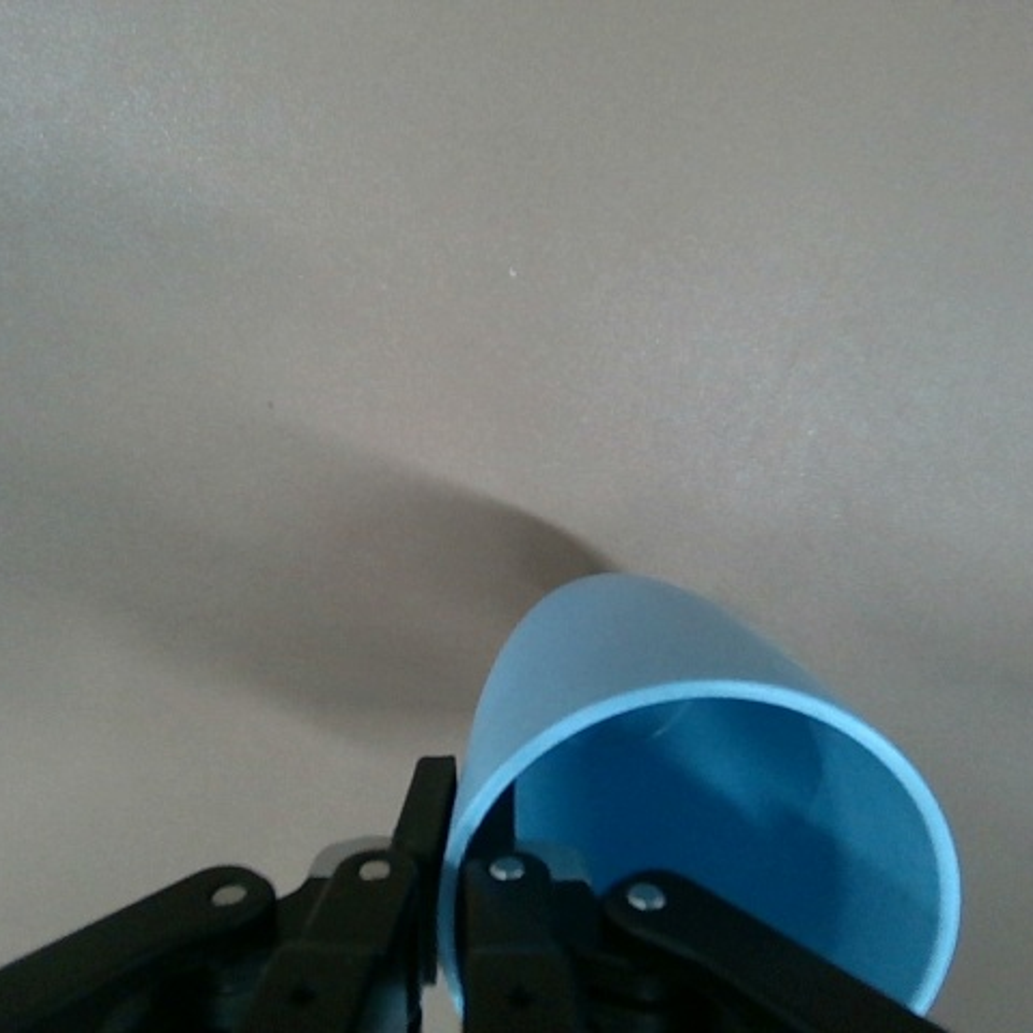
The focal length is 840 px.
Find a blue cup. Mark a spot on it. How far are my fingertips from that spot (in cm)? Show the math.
Where the fingertips would meet: at (462, 841), depth ≈ 16.4 cm
Blue cup: at (659, 737), depth ≈ 22.8 cm
Ahead = object depth - fingertip depth = 22.8 - 16.4 = 6.4 cm
Right of the fingertips ≈ 5.0 cm
Down from the fingertips ≈ -0.4 cm
Straight-line distance = √(ahead² + right² + down²) = √(6.4² + 5.0² + (-0.4)²) = 8.1 cm
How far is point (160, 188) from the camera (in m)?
0.20
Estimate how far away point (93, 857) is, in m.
0.24
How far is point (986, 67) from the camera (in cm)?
21.3
